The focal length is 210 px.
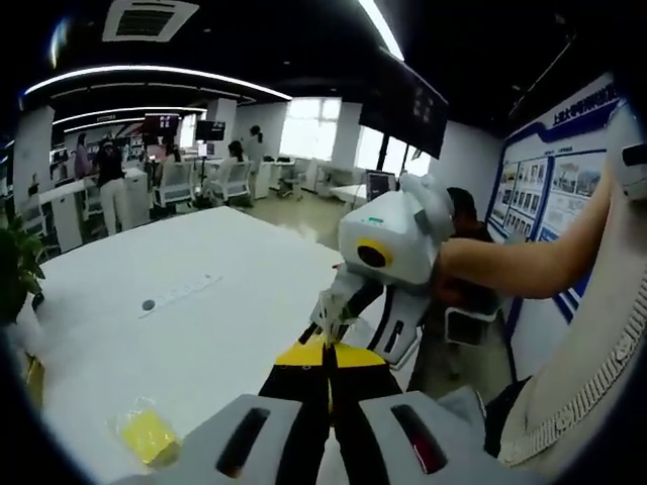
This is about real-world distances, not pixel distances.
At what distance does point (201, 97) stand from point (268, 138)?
2688 mm

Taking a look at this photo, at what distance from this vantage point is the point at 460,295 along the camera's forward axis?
91.3 cm

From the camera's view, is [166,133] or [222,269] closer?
[222,269]

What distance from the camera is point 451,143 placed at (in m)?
3.566

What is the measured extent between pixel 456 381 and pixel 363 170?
4.598m

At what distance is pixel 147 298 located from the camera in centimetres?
41.3

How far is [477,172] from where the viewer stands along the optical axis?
11.305 feet

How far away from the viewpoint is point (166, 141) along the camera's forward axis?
2.388 metres

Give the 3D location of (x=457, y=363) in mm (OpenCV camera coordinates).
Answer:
(1028, 956, 1262)

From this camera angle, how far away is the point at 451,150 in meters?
3.608

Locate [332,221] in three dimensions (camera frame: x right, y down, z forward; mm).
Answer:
(84, -365, 3806)

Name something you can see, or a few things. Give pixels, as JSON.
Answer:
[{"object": "yellow block", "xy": [148, 434]}]

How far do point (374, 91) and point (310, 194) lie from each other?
4.857 meters

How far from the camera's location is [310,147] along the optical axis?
5.204 metres

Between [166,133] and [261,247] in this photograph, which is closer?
[261,247]

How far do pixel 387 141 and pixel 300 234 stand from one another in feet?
7.396

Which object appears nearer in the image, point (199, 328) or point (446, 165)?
point (199, 328)

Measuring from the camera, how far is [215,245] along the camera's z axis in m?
0.759
